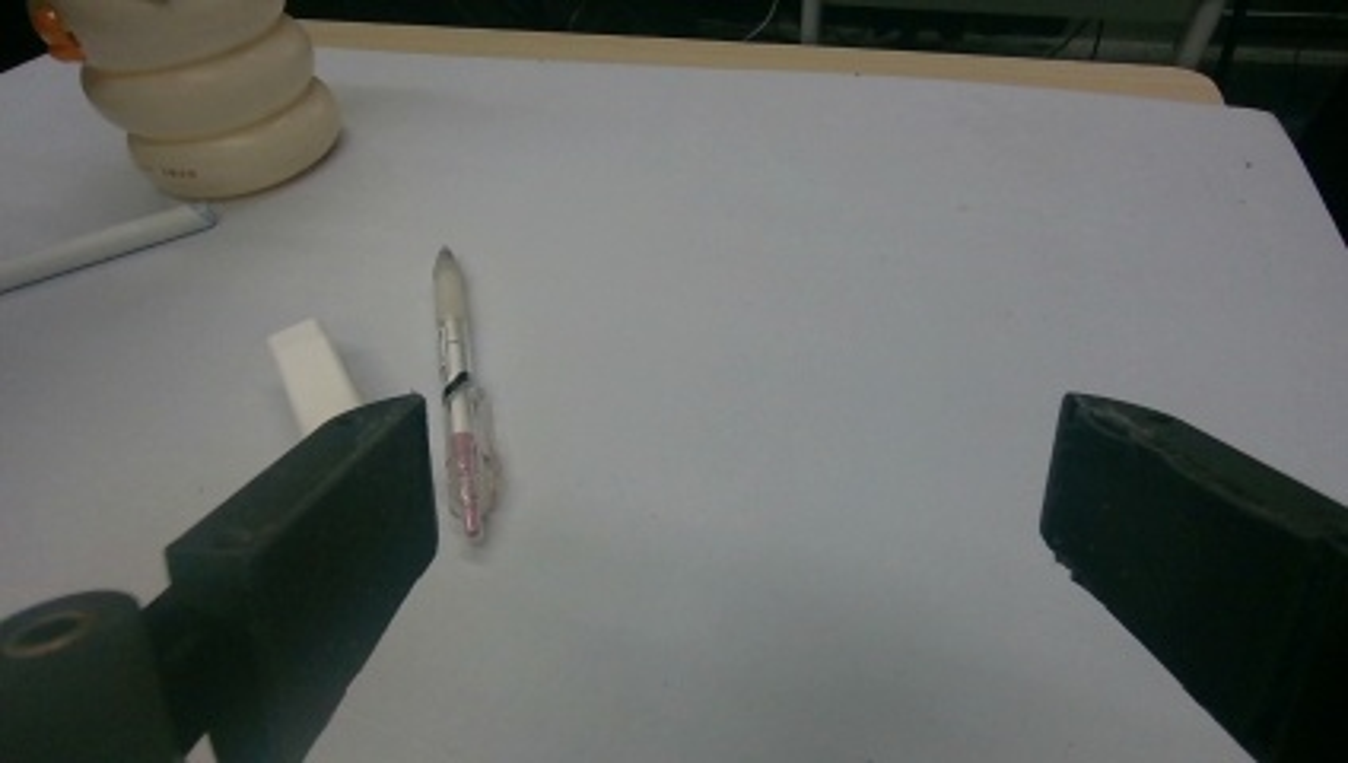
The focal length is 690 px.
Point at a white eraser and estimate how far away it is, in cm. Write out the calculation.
Pixel: (319, 389)
Edges: (283, 387), (337, 360)
Apparent span = √((337 − 283)² + (387 − 360)²) = 60 px
True span ≈ 1.9 cm
Distance from the camera = focal length × true span / apparent span = 690 × 1.9 / 60 = 21.9 cm
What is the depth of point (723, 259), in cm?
28.2
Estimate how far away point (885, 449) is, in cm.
21.1
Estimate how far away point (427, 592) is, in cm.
19.1
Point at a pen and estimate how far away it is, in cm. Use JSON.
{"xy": [468, 459], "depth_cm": 21.5}
